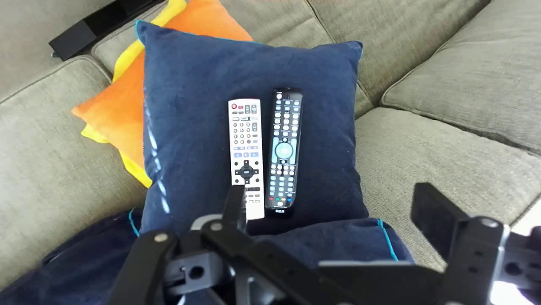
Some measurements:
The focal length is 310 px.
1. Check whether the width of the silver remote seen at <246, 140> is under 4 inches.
yes
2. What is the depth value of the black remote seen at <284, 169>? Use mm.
481 millimetres
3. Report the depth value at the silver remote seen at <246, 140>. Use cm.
48.3 centimetres
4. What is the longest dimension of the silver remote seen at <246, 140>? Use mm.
191 millimetres
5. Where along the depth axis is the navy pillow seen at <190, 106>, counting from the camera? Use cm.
49.8 centimetres
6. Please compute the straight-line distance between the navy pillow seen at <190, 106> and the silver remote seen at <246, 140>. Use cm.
10.7 centimetres
